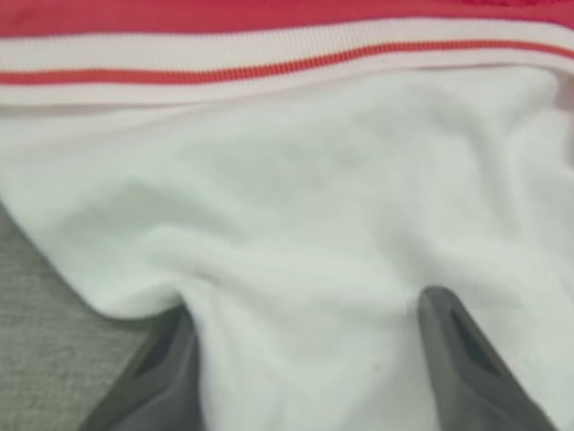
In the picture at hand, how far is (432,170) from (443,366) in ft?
0.169

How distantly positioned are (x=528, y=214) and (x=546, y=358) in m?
0.034

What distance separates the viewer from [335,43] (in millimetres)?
139

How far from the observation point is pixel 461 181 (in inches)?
4.77

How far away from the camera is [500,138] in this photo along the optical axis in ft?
0.410

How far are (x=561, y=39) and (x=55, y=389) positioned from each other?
14.4 cm

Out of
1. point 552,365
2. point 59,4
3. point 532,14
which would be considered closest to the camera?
point 552,365

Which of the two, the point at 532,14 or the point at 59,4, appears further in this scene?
the point at 532,14

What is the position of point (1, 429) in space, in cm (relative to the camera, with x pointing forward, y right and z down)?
(8.2, -4.3, 3.2)

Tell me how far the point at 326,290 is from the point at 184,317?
0.027m

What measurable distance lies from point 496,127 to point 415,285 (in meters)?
0.045

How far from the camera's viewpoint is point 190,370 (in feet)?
0.278

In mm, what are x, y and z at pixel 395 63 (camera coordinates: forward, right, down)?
(136, 28, -38)

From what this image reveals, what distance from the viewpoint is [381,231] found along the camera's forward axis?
11.4cm

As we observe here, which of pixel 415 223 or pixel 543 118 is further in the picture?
pixel 543 118

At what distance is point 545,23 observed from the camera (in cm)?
14.6

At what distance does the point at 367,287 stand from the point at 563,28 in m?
0.097

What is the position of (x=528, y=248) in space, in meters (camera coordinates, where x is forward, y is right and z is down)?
(0.114, 0.053, 0.007)

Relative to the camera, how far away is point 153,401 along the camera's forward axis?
7.6cm

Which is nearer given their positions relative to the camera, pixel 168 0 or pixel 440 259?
pixel 440 259

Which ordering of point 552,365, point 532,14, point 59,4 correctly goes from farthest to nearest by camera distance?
1. point 532,14
2. point 59,4
3. point 552,365

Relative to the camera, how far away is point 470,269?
10.9 centimetres

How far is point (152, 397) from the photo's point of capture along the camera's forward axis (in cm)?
7.6
